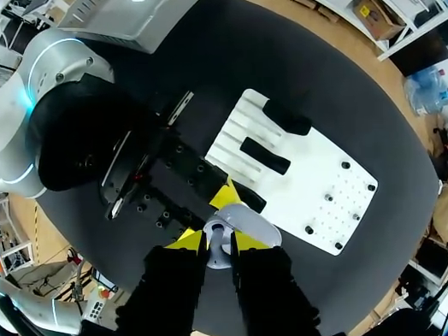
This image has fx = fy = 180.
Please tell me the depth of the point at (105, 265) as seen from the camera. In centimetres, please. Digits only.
28.6
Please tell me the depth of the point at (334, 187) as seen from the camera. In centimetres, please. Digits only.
25.2
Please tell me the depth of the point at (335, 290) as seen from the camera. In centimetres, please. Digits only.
27.0
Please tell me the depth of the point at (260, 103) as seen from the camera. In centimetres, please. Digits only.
24.8
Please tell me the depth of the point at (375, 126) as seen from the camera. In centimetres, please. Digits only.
24.7
